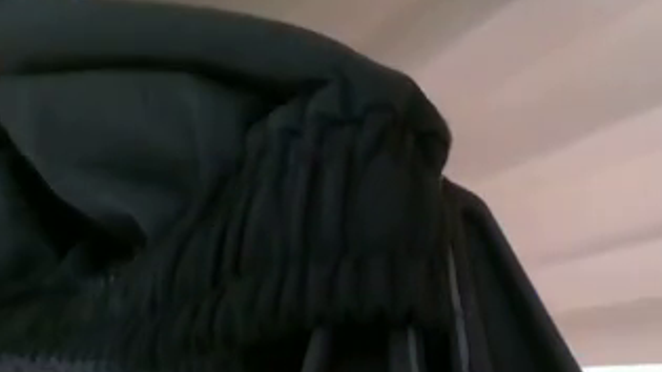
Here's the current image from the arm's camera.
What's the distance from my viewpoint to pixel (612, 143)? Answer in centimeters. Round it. around 81 cm
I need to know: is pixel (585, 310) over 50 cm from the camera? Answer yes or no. yes
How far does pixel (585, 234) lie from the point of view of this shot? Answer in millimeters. around 961 mm
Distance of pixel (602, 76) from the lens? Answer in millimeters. around 751 mm
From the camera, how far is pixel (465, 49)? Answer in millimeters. around 822 mm
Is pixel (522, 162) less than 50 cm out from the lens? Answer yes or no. no
